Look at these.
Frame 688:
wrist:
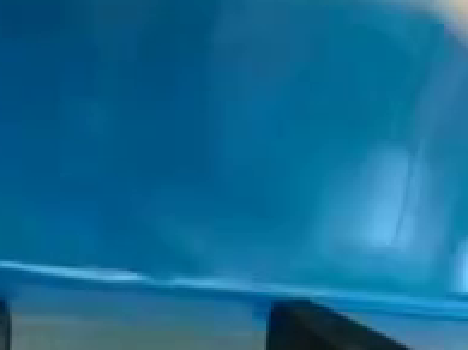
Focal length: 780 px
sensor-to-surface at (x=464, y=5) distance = 0.274 m.
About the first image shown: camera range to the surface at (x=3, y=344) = 0.094 m.
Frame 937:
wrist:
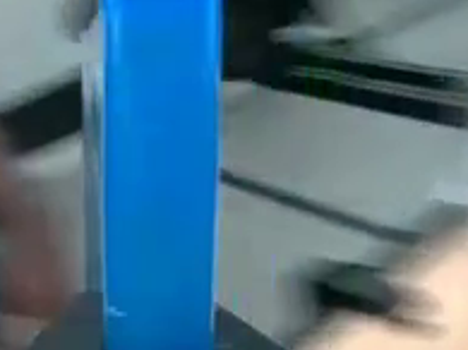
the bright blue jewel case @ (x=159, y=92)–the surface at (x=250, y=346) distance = 0.031 m.
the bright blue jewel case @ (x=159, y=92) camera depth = 0.078 m.
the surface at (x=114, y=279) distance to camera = 0.081 m.
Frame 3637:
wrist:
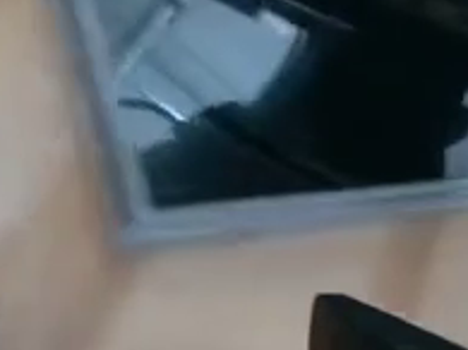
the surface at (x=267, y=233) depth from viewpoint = 0.136 m.
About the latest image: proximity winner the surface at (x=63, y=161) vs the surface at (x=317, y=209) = The surface at (x=63, y=161).
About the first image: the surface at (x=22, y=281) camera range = 0.115 m.
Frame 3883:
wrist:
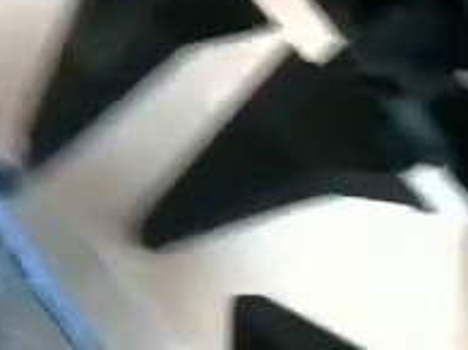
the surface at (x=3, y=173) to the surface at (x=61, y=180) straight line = 0.028 m.
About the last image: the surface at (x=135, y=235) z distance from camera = 0.227 m.
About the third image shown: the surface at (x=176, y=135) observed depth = 0.134 m.
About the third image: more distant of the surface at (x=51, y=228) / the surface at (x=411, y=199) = The surface at (x=411, y=199).
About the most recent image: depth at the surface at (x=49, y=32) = 0.226 m.
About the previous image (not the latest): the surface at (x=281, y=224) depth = 0.139 m.
